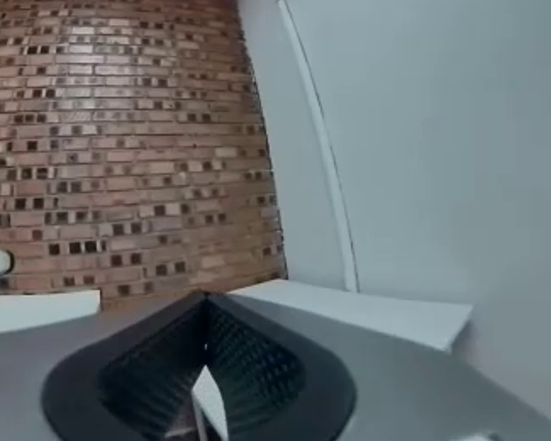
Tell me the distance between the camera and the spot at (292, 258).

122.1 centimetres

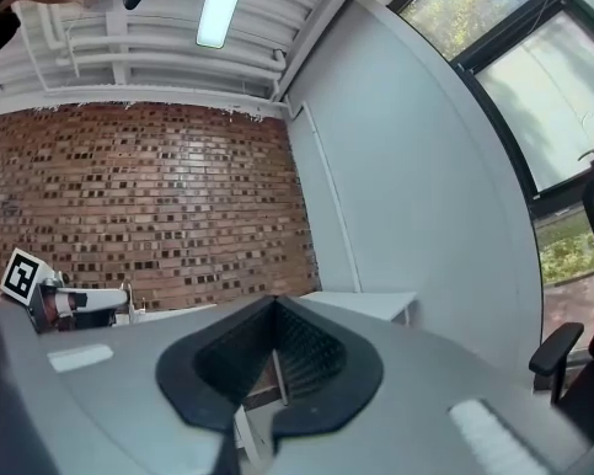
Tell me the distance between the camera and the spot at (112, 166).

86.0 centimetres

